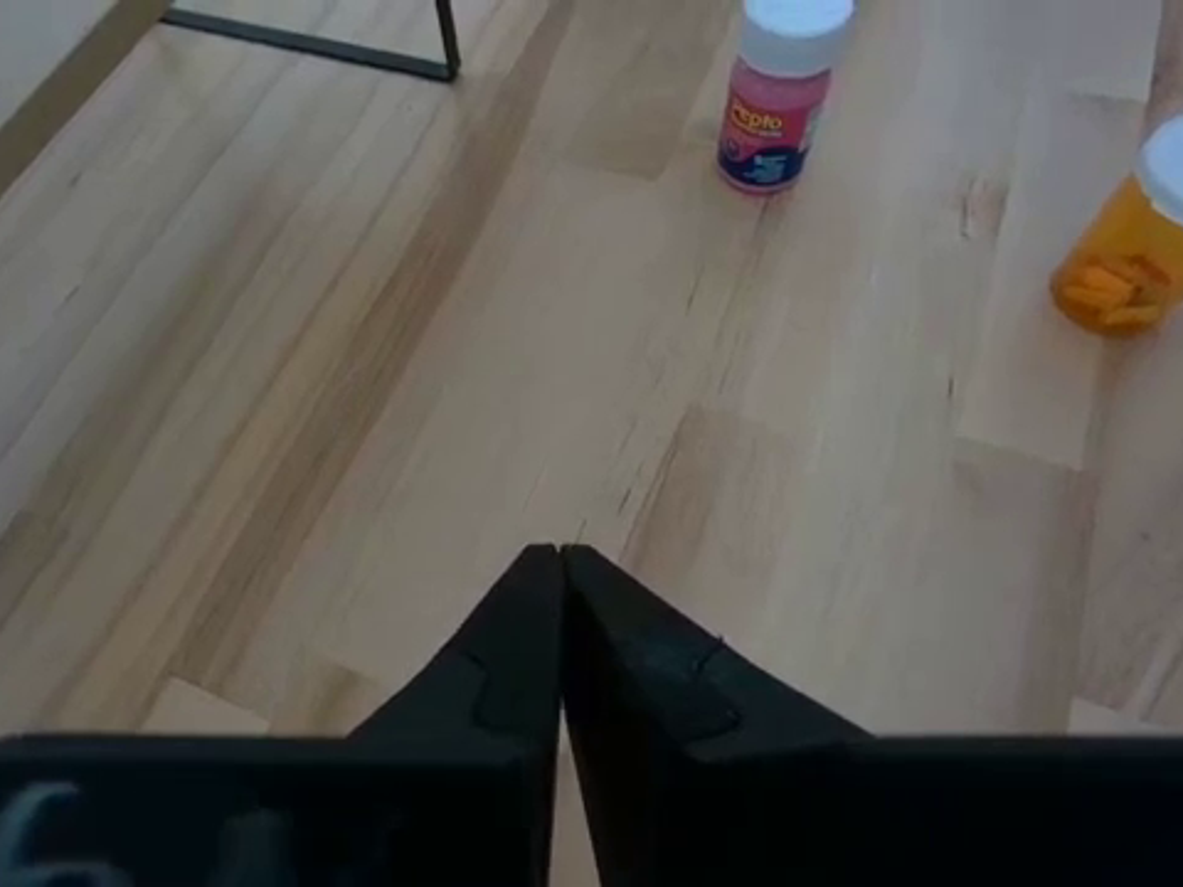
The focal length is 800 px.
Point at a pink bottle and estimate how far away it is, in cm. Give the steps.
Location: (767, 151)
Opposite edges: (730, 84), (822, 101)
Span in the image = √((822 - 730)² + (101 - 84)²) = 94 px
True span ≈ 3.5 cm
Distance = focal length · true span / span in the image = 800 · 3.5 / 94 = 29.8 cm
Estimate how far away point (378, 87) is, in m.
0.403
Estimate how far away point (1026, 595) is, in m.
0.257
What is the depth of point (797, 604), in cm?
26.4
